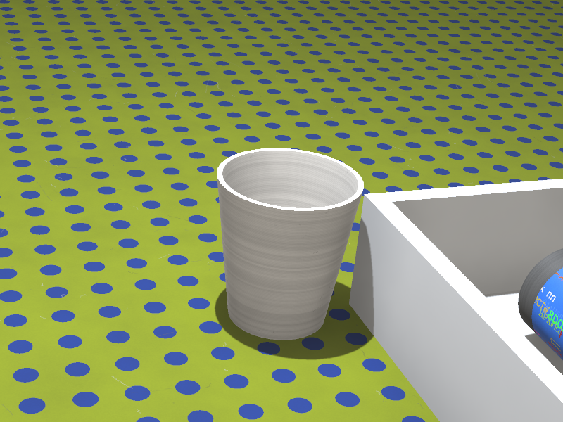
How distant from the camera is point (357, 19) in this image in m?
1.228

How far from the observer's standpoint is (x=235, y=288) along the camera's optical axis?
60.5 cm

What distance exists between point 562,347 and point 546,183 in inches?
4.74

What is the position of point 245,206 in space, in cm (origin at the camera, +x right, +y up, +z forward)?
(-1.9, 0.2, 56.8)

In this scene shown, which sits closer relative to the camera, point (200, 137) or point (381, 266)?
point (381, 266)

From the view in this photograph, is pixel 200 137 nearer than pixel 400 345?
No

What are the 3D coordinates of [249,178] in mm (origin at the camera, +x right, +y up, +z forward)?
(-19, 19, 628)

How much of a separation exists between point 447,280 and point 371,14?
0.763 meters

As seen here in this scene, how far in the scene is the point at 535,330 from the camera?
61.2cm

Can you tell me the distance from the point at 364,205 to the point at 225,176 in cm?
8.4

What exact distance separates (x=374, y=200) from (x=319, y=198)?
37mm

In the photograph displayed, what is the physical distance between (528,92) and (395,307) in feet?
1.700

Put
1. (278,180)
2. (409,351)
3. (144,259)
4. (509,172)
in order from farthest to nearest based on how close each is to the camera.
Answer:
(509,172) > (144,259) > (278,180) > (409,351)

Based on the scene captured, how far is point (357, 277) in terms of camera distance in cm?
63.9

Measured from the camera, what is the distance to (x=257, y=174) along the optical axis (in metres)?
0.631

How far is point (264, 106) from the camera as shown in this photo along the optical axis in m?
0.946

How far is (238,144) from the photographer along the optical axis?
33.99 inches

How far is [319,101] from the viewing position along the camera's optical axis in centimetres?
97.1

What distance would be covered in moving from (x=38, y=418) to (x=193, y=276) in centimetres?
16.5

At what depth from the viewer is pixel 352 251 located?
2.349ft

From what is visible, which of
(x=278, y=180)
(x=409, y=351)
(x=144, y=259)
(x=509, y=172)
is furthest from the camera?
(x=509, y=172)

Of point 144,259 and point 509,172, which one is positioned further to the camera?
point 509,172

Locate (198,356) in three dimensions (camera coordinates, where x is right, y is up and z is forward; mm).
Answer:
(-46, -81, 589)
